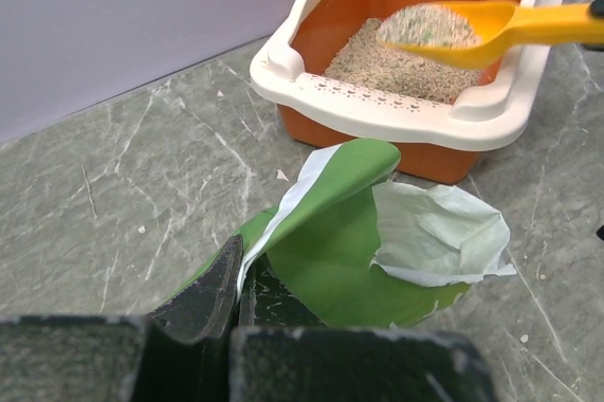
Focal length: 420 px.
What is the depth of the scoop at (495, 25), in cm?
34.2
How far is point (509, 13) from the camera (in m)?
0.33
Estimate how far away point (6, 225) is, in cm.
51.5
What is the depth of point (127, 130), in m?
0.60
